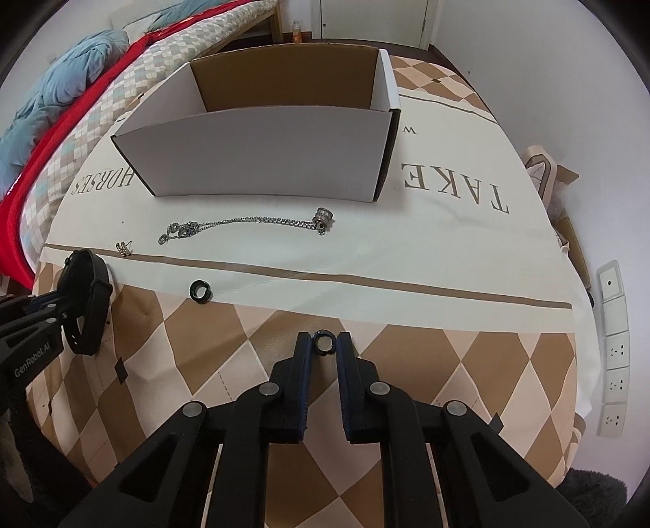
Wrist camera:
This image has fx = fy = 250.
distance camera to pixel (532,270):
14.0 cm
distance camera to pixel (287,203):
15.8 cm
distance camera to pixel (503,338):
12.5 cm
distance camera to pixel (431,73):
24.5 cm
